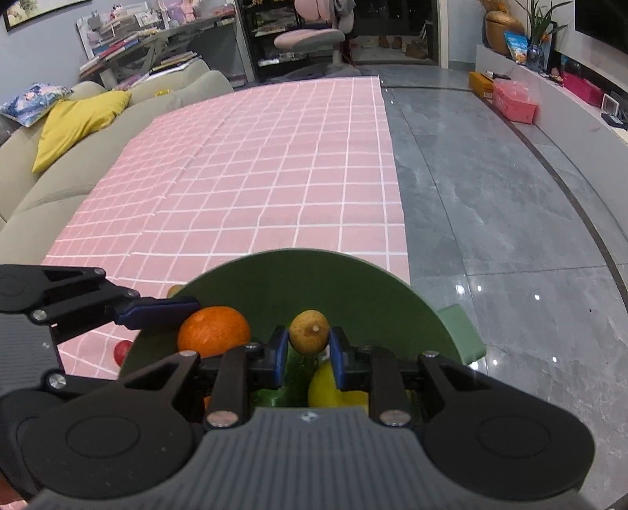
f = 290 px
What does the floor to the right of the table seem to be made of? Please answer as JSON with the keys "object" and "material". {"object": "floor", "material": "glossy stone or ceramic tile"}
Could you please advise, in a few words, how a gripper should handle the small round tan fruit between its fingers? Grip gently to avoid bruising it.
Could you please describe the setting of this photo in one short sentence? It looks like a living room with a sofa beside a cloth-covered table.
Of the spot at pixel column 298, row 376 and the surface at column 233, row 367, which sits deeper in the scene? The farther one is the spot at pixel column 298, row 376.
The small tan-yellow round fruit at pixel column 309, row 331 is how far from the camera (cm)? 13.5 cm or so.
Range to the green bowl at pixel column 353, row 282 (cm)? Estimated at 18.0 cm.
